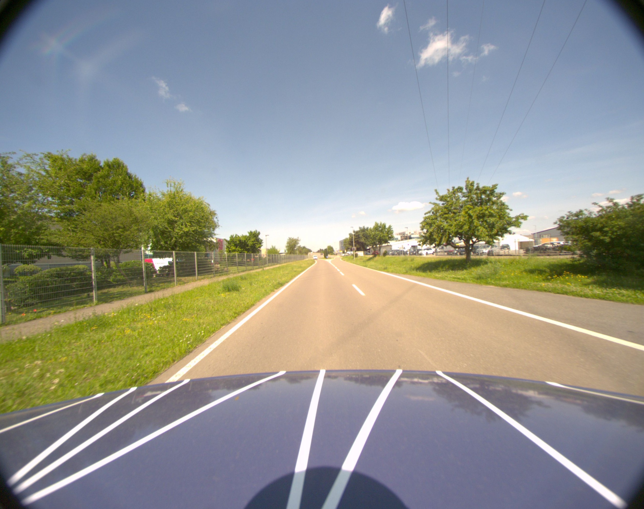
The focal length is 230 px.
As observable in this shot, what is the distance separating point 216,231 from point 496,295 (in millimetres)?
26560

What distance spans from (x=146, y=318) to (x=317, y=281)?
9.34 meters

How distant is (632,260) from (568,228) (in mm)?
1991

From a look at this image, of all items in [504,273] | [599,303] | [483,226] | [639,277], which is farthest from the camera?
[483,226]

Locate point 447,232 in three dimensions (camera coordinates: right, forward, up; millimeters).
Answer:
(7876, 14357, 1567)

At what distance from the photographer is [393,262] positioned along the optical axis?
28360mm

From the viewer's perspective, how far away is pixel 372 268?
2401cm

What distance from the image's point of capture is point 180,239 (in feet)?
54.4

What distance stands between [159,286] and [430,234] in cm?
1717

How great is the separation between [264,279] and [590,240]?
16182 mm

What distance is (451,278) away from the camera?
42.3ft

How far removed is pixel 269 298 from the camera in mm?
9075

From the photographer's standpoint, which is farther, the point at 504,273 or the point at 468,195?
the point at 468,195

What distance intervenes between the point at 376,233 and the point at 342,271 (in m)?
19.9

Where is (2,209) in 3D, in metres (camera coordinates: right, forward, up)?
(-9.43, 6.64, 1.39)

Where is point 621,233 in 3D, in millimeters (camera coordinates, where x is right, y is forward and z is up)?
(10415, 7903, 814)

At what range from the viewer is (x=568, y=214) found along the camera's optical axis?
911cm

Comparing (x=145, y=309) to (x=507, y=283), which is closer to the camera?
(x=145, y=309)

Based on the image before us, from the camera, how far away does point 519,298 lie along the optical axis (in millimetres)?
7786

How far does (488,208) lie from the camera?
13.0 metres

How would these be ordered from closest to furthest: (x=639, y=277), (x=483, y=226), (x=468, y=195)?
1. (x=639, y=277)
2. (x=483, y=226)
3. (x=468, y=195)

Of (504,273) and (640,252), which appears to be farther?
(504,273)

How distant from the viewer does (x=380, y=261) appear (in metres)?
34.2
